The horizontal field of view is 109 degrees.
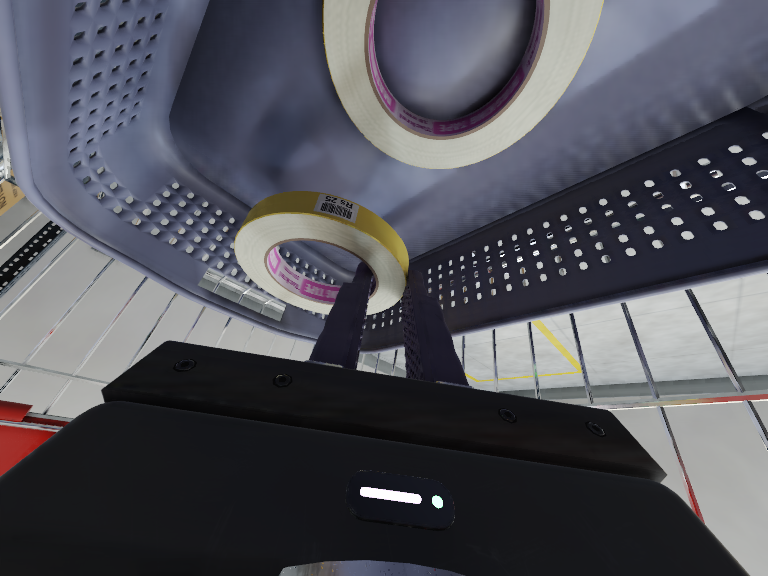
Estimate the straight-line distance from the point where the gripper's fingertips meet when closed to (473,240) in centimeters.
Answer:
9.3

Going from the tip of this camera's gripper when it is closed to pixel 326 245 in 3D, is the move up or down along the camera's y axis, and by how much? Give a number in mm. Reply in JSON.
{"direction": "up", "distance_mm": 38}

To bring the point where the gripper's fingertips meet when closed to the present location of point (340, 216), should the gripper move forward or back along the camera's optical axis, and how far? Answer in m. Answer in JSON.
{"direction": "back", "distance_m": 0.060}

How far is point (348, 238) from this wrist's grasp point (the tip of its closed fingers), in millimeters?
60

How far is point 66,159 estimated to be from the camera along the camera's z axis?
0.15 m

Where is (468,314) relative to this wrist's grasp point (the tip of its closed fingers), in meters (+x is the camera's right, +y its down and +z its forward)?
(0.067, 0.027, 0.021)

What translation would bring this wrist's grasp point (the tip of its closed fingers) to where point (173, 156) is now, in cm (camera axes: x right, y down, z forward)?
(-16.4, -9.5, 0.3)

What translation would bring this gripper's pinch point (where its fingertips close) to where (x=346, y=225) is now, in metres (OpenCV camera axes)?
(-0.023, -0.028, -0.059)

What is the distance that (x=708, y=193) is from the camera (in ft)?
0.50

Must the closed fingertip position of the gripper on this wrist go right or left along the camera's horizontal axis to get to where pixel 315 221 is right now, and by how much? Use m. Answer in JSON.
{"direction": "left", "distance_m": 0.040}

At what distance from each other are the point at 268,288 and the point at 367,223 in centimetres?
10.9

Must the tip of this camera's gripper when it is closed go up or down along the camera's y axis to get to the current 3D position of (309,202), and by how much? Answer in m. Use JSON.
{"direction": "up", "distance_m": 0.041}

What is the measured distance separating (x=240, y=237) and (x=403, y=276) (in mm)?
104

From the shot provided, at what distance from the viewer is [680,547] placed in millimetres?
49

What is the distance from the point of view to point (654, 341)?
140.9 cm

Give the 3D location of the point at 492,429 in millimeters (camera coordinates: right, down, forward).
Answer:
(26, 34, 67)

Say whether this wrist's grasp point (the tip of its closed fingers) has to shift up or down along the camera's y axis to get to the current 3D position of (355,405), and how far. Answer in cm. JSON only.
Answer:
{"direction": "down", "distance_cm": 3.4}

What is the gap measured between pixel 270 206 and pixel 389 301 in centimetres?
10.5

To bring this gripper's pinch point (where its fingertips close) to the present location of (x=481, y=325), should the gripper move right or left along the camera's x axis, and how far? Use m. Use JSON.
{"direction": "right", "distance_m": 0.073}

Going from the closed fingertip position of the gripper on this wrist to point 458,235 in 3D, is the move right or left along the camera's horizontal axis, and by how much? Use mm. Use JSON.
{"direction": "right", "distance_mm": 64}
